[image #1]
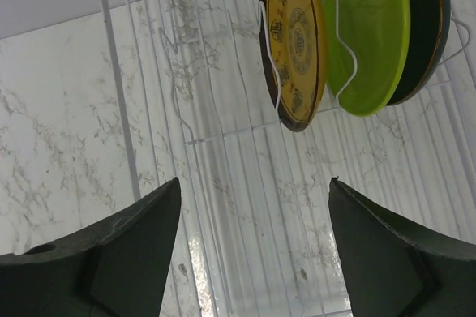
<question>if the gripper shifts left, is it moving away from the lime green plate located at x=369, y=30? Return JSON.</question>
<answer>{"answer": true}</answer>
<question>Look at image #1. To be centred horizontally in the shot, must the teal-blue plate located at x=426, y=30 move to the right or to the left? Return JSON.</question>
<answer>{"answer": "left"}</answer>
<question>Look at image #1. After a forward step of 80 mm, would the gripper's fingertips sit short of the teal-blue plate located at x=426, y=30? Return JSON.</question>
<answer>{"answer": true}</answer>
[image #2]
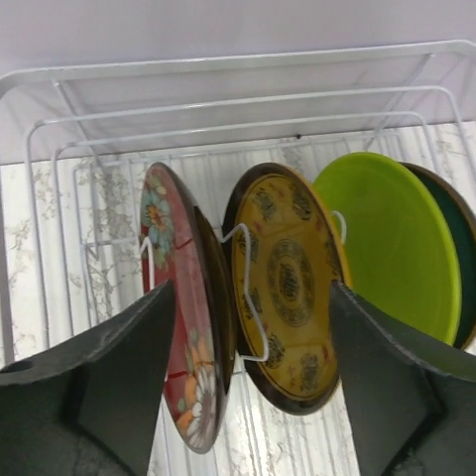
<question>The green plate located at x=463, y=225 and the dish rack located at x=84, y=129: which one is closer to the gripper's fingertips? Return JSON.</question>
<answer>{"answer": "green plate"}</answer>
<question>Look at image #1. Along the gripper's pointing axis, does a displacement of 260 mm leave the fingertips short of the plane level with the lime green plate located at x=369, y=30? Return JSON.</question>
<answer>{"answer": false}</answer>
